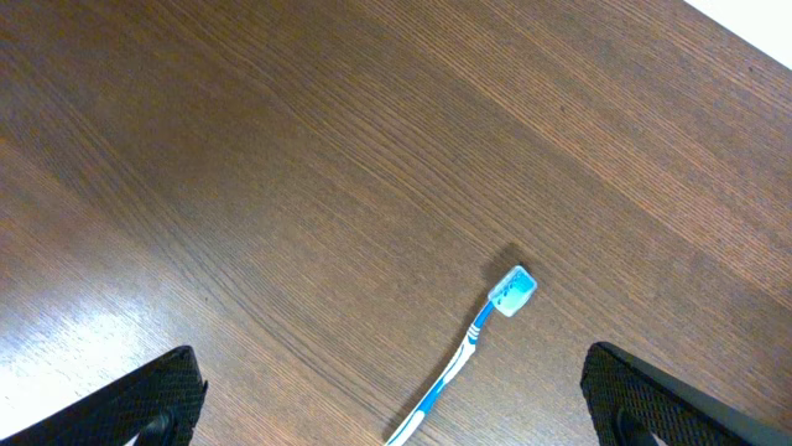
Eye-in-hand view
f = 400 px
* **the blue-and-white toothbrush distance from fingertips:** 24 centimetres
